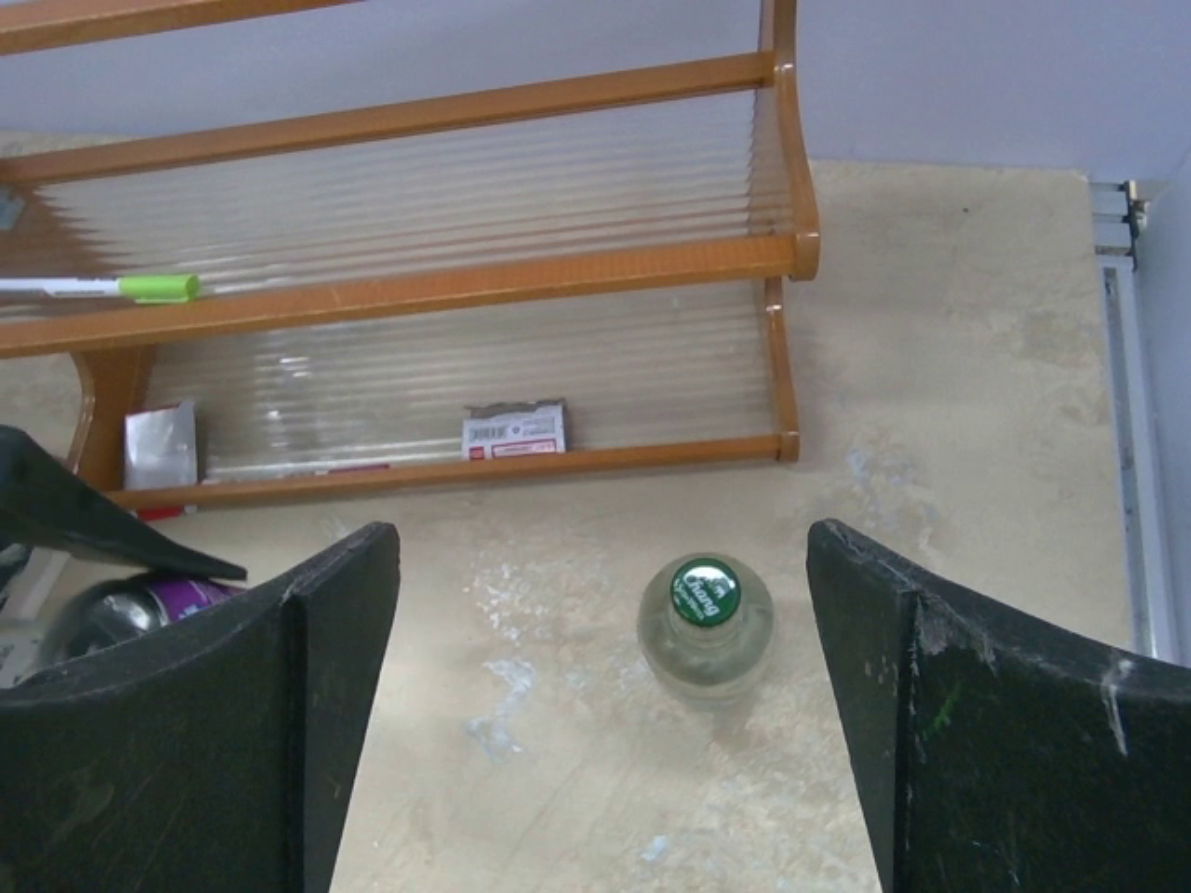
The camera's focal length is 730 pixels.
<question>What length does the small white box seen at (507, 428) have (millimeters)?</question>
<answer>68</answer>
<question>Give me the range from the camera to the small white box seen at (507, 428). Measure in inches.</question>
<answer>19.1</answer>
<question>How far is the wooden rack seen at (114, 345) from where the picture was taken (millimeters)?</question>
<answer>383</answer>
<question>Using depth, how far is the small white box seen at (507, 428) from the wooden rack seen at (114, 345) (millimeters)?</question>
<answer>224</answer>
